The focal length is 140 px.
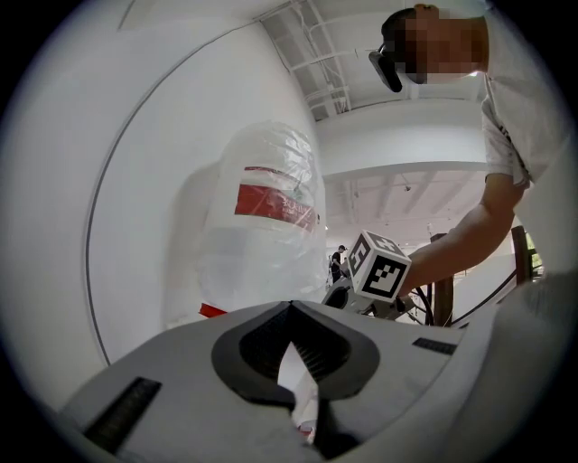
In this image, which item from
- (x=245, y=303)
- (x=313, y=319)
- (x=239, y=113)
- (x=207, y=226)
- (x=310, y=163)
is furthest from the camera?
(x=239, y=113)

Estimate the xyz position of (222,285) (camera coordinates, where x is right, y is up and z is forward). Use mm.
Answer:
(-108, -88, 200)

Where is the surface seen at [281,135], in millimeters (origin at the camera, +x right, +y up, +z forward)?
(-18, 221, 276)

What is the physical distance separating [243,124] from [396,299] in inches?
28.12

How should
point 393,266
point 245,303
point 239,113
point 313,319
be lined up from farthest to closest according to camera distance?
point 239,113, point 245,303, point 393,266, point 313,319

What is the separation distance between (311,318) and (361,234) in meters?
0.167

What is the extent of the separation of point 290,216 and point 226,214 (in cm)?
11.1

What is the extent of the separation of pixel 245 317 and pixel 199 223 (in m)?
0.316

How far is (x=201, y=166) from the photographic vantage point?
0.314m

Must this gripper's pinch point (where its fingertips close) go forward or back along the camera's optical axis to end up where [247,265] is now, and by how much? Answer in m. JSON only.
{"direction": "forward", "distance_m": 0.091}

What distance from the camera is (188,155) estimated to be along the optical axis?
27.6cm

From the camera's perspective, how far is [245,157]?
9.81 inches

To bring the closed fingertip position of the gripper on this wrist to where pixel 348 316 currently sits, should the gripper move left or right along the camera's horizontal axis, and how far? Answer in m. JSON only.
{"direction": "right", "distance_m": 0.028}

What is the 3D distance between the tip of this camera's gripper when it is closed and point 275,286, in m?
0.108

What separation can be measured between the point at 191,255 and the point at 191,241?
1.28 inches

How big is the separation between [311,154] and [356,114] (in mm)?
2372

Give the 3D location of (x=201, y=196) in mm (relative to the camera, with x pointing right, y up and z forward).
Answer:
(-229, 90, 316)

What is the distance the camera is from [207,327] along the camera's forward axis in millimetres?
57

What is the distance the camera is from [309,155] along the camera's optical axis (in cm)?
31.9

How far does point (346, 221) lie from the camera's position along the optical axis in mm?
5675

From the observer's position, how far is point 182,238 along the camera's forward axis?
26.8 centimetres

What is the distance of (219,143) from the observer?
364 millimetres

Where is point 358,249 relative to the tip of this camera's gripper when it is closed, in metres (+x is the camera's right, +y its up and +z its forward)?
(0.097, 0.026, 0.082)

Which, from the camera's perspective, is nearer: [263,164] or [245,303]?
[245,303]

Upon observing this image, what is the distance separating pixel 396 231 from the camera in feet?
16.328

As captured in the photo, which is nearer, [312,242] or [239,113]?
[312,242]

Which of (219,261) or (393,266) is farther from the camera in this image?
(219,261)
